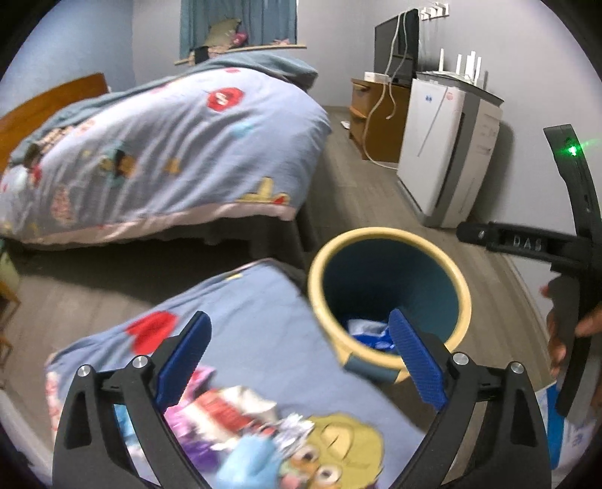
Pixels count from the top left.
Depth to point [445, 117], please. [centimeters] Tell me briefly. Point [445, 117] lies at roughly 59.1 centimeters from the camera.
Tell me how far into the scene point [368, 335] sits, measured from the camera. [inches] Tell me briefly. The camera is separated from point [368, 335] by 17.9 inches.
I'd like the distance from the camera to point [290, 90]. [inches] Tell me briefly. Looking through the camera, point [290, 90] is about 15.4 inches away.
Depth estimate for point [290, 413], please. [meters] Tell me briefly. In camera coordinates, point [290, 413] has a depth of 0.219 meters.
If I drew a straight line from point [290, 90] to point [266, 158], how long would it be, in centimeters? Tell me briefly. Point [266, 158] lies at a distance from point [290, 90] of about 19.9 centimeters.
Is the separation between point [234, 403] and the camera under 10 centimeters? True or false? False.
